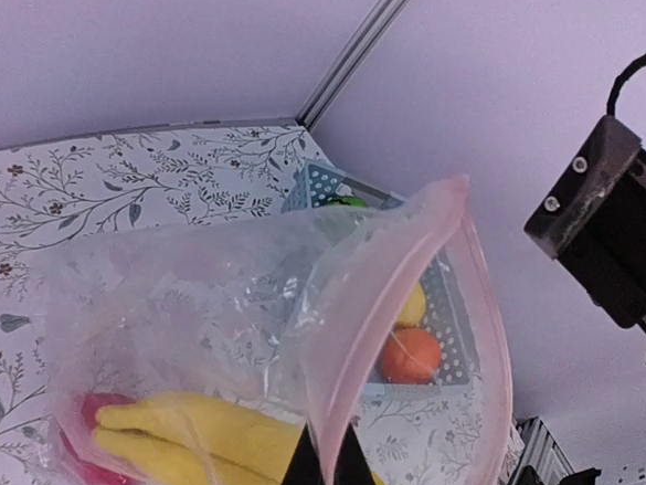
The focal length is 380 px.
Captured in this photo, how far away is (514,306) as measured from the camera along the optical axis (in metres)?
0.560

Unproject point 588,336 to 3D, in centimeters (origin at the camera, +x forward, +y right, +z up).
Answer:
(48.8, 42.3, -15.1)

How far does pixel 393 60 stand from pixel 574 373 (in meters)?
0.620

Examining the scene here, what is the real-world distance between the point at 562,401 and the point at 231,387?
1.923ft

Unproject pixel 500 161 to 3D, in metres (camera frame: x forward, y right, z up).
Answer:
(0.523, 0.271, 0.122)

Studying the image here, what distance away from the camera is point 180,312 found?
1.009 ft

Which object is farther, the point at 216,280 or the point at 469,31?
the point at 469,31

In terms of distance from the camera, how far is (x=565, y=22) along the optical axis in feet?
1.297

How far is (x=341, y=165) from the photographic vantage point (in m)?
0.713

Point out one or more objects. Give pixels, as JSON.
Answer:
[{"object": "bananas", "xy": [198, 436]}]

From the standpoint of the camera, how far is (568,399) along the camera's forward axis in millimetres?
529

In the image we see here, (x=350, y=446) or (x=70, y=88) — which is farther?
(x=70, y=88)

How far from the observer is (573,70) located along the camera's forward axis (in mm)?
412

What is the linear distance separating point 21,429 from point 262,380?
0.209 meters

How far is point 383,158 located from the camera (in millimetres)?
653

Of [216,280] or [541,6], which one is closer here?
[216,280]

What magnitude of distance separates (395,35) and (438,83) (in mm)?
117

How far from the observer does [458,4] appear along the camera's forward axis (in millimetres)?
488
